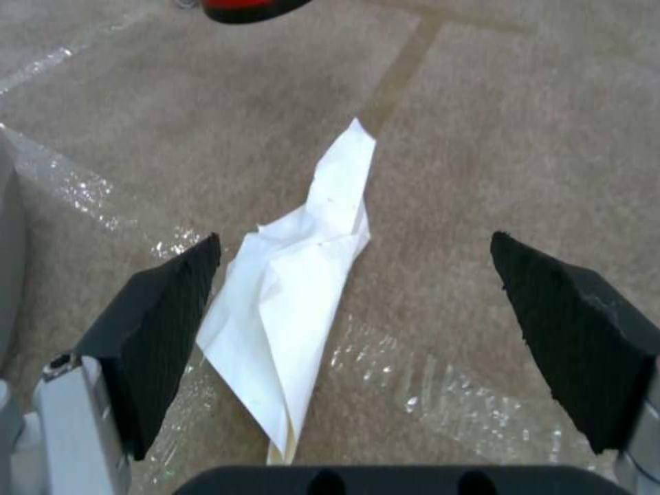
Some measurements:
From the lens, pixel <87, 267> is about 33.1 centimetres away.
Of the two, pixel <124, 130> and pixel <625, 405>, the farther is pixel <124, 130>.
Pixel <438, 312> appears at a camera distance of 27.9 centimetres.
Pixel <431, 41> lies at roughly 55.3 centimetres from the camera.
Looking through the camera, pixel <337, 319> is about 28.3 centimetres away.
